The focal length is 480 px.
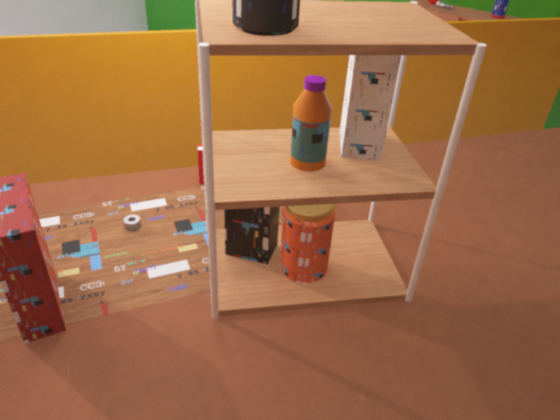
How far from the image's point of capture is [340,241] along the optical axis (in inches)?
37.00

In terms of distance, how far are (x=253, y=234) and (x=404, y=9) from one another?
0.43 metres

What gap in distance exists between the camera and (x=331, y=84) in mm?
1502

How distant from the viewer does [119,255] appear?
2.935 feet

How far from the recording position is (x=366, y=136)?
75.1cm

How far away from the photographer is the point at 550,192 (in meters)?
1.15

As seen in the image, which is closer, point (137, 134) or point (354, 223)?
point (354, 223)

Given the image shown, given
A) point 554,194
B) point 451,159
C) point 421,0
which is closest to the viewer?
point 451,159

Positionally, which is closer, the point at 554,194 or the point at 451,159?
the point at 451,159

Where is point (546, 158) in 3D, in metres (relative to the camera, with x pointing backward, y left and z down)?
(-1.287, -0.708, -0.137)

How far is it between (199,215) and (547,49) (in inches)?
54.86

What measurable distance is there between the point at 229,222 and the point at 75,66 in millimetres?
720

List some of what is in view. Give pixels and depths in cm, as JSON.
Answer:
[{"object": "jar", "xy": [306, 241], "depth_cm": 77.9}, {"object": "gear", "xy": [132, 222], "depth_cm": 94.4}, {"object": "box", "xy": [367, 105], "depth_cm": 72.1}]

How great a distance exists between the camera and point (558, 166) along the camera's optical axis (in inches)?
49.33

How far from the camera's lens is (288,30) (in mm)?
570

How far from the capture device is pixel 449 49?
0.58 m

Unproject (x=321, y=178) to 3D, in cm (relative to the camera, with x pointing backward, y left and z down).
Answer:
(-72.0, -6.2, -4.6)

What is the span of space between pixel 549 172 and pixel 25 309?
1.20 m
